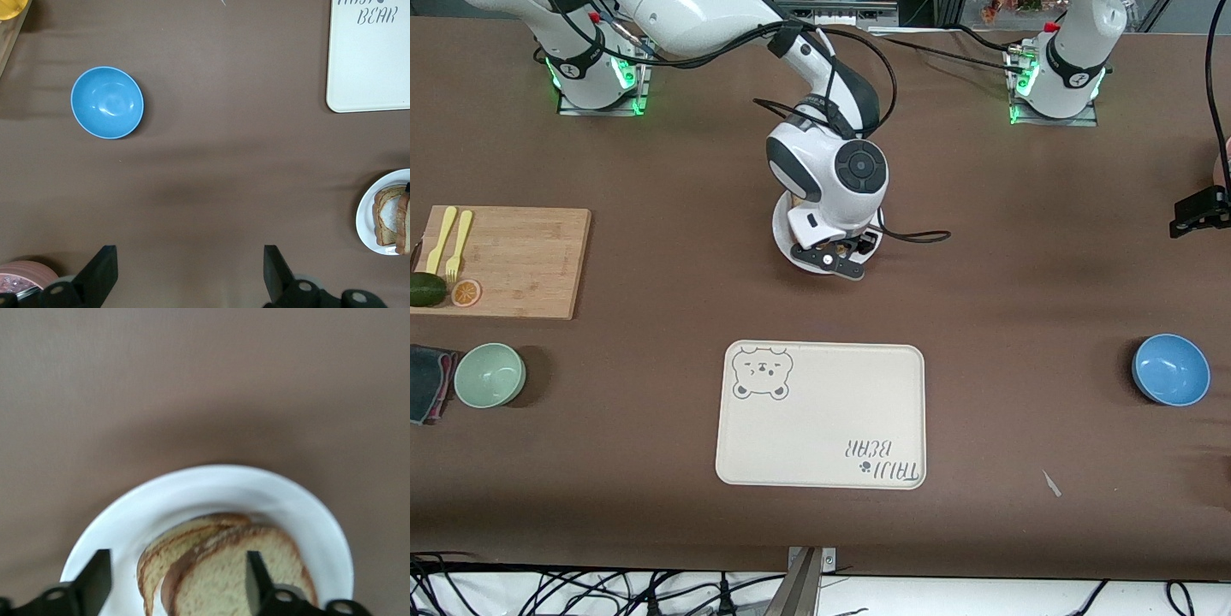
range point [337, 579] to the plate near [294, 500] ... 0.08 m.
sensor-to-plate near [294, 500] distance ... 0.22 m.
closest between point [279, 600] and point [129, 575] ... Point [279, 600].
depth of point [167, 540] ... 0.23 m.
